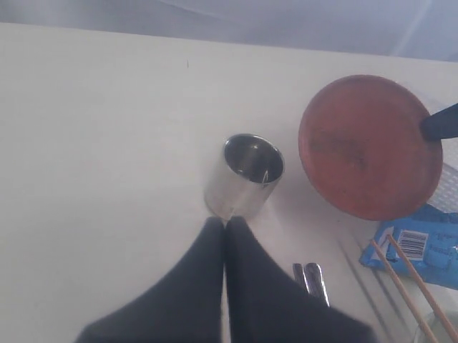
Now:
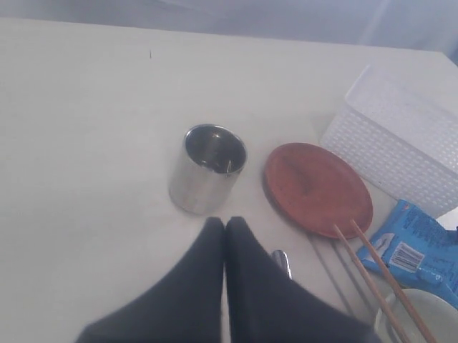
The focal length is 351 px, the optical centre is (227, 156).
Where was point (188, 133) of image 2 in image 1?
[227, 142]
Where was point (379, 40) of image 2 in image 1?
[414, 51]
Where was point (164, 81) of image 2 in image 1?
[200, 90]
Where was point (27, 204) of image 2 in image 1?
[73, 205]
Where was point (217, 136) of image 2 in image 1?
[255, 146]
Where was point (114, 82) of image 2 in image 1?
[153, 91]
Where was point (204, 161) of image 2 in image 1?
[241, 171]
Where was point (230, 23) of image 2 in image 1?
[263, 33]
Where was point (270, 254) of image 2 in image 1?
[304, 265]
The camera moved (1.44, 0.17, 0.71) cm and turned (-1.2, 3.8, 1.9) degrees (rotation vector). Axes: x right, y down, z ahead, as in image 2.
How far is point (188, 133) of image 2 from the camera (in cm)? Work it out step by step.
In image 1: (227, 142)
Lens distortion: small
Without the rotation = (227, 142) rotated by (1.2, -3.8, -1.9) degrees = (203, 135)
Disparity in x = 203 - 188 = 15 px
Pixels from centre = 203 - 227 = -24 px
Depth = (focal length * move right - pixels from centre * move ahead) / disparity = (351 * 1.44 - (-24) * 0.71) / 15 = (505.44 - (-17.04)) / 15 = 522.48 / 15 = 34.8 cm
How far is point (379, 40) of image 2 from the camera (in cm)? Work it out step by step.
In image 1: (414, 51)
Lens distortion: small
Without the rotation = (414, 51) rotated by (1.2, -3.8, -1.9) degrees = (383, 41)
Disparity in x = 383 - 379 = 4 px, too small to triangulate
Estimated depth: about 117.5 cm
